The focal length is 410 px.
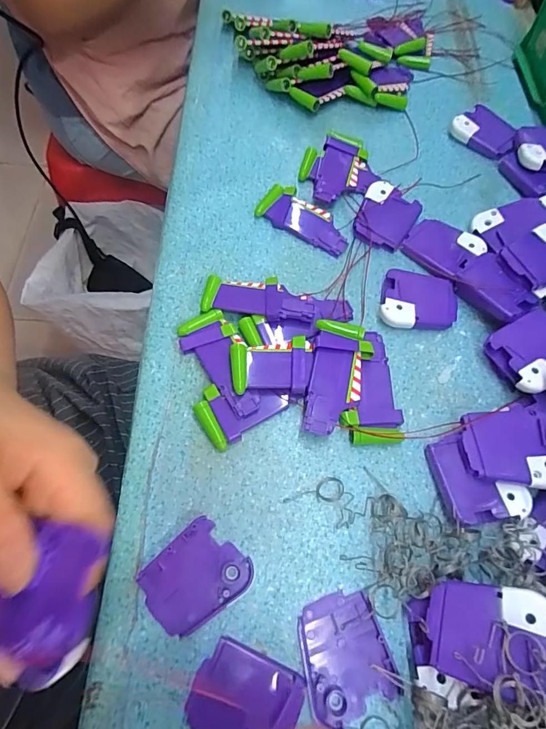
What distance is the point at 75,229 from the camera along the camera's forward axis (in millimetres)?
821

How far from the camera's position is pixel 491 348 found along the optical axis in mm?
312

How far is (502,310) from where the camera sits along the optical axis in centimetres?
31.9

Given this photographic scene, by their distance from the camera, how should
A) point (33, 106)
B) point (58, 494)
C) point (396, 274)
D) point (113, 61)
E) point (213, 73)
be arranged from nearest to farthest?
1. point (58, 494)
2. point (396, 274)
3. point (213, 73)
4. point (113, 61)
5. point (33, 106)

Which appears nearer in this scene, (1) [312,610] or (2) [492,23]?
(1) [312,610]

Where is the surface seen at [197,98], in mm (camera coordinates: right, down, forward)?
(-83, -292, 452)

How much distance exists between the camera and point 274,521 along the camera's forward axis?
27.8 centimetres

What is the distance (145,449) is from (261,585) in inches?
4.71

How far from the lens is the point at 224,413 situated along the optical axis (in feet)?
0.984

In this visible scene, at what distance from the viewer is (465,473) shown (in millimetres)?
280

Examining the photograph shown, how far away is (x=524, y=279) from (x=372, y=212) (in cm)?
13.7

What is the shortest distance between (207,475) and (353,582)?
0.118 metres

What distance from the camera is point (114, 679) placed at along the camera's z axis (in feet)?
0.787

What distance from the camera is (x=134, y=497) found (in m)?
0.282

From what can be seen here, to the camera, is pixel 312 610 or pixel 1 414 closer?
pixel 1 414

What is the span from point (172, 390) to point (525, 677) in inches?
10.51

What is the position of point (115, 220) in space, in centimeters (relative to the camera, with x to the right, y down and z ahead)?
(-33.2, -30.5, 87.2)

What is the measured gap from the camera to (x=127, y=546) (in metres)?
0.269

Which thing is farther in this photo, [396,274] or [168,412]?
[396,274]

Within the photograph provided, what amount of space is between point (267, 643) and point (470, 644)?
0.114 meters

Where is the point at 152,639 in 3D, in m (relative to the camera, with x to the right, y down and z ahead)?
(-0.073, 0.166, 0.249)

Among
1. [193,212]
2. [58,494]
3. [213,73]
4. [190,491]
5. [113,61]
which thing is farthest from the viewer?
[113,61]

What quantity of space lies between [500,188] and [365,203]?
14.6cm
